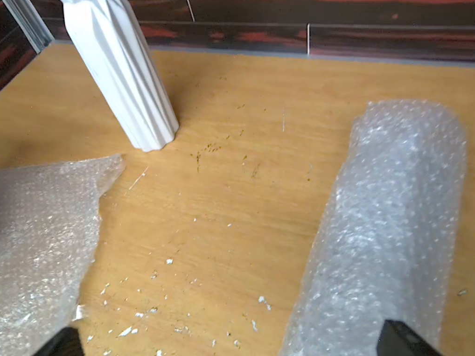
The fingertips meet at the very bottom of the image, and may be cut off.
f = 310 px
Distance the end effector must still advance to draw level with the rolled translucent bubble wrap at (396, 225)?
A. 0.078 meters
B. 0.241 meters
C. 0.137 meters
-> C.
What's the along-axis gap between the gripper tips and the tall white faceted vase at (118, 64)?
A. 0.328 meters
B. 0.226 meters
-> A.
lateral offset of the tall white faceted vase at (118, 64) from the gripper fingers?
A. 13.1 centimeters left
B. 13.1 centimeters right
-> A.
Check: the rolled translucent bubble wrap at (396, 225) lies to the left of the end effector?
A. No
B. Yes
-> A.
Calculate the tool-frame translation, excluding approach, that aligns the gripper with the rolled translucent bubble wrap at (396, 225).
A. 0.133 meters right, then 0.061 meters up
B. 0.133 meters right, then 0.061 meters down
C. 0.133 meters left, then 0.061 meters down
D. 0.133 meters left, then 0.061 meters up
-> B.
